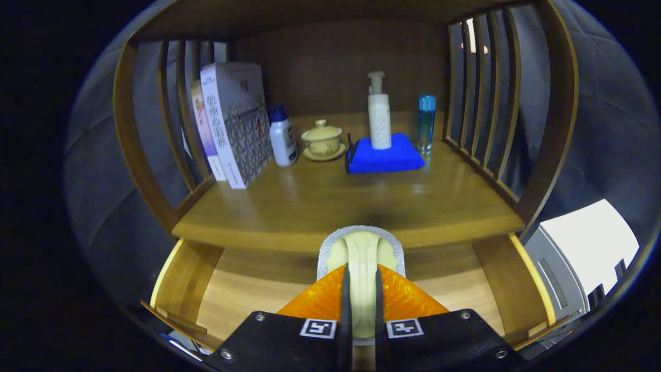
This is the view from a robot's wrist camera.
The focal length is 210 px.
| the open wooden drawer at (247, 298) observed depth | 11 inches |
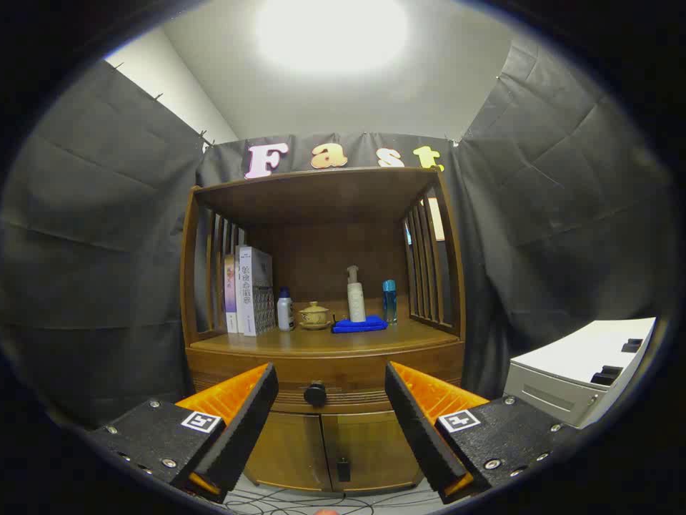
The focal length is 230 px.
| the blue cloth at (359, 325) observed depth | 22 inches |
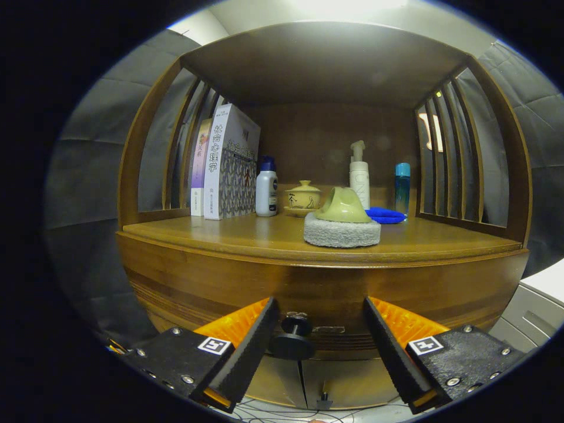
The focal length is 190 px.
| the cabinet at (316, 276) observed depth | 5 inches |
